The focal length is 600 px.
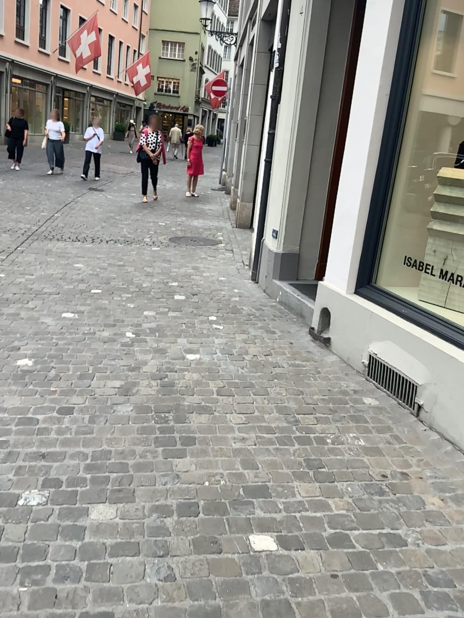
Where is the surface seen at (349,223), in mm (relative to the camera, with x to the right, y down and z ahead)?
(760, -553, 3866)

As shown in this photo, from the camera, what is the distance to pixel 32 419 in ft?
9.24

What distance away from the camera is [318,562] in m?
2.03

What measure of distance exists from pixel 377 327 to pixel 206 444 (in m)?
1.38

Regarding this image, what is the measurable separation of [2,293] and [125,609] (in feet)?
11.5

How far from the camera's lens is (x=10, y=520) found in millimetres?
2106

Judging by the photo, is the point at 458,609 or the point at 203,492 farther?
the point at 203,492

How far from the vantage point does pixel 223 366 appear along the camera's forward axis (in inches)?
145

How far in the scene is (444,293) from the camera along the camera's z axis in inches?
143

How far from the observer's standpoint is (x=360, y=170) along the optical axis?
3746 mm

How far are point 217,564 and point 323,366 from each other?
1983mm

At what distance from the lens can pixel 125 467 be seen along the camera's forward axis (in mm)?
2488

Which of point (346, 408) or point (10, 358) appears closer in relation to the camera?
point (346, 408)

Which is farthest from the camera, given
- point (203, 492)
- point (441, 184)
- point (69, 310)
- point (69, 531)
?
point (69, 310)

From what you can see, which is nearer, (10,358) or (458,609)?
(458,609)

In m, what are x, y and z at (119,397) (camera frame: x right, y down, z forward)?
(-0.59, 0.46, 3.14)

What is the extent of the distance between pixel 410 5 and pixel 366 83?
1.62 ft

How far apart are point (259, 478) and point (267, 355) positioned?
1.48 metres

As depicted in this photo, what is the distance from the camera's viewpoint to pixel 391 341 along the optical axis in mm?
3411

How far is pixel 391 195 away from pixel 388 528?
2.25 meters

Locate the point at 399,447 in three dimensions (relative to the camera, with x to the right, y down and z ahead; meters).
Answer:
(0.79, 0.65, 2.84)

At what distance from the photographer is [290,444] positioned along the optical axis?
279cm

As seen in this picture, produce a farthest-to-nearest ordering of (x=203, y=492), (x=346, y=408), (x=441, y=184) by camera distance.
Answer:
(x=441, y=184) > (x=346, y=408) > (x=203, y=492)
